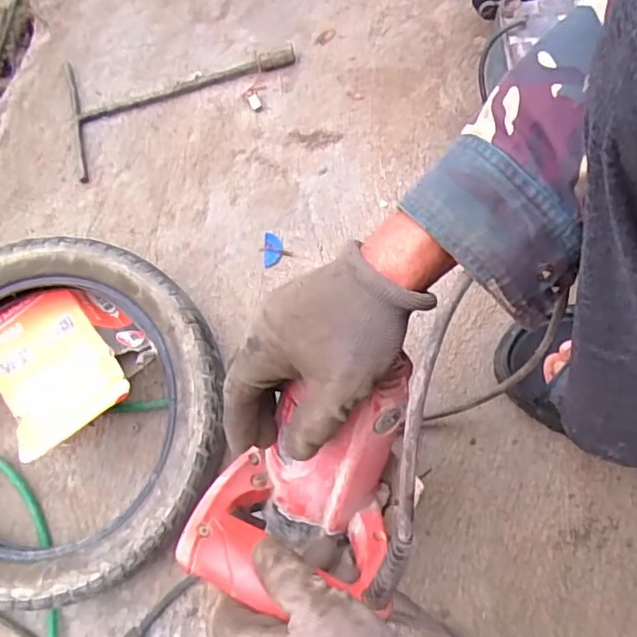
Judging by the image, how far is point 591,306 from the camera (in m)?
0.308

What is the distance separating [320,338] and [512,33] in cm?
36.6

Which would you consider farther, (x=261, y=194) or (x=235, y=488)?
(x=261, y=194)

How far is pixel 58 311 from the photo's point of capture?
23.54 inches

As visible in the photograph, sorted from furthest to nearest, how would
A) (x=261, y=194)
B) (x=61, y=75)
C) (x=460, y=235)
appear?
(x=61, y=75), (x=261, y=194), (x=460, y=235)

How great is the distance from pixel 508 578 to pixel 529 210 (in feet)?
1.141

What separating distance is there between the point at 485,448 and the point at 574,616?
0.154 m

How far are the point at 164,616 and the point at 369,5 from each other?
70.3 cm

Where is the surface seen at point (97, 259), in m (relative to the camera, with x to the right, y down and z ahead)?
(-0.211, -0.057, 0.567)

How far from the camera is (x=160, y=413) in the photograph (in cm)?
59.1

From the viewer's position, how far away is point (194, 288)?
0.637 meters

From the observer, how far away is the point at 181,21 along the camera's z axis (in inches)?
29.08

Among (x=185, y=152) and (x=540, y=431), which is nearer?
(x=540, y=431)

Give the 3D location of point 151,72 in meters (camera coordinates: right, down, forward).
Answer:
(-0.204, -0.300, 0.728)

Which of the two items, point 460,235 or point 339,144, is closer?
point 460,235

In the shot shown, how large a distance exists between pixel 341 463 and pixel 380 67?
500mm

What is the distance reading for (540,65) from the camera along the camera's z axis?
305 mm

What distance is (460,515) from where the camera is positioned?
514 mm

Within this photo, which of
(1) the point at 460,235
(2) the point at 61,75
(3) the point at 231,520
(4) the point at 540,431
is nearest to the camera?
(1) the point at 460,235

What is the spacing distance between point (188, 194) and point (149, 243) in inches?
2.81

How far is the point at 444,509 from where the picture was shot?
517 millimetres

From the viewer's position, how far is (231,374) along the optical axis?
1.165 ft

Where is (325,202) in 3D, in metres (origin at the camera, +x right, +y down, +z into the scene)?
(0.008, -0.127, 0.643)
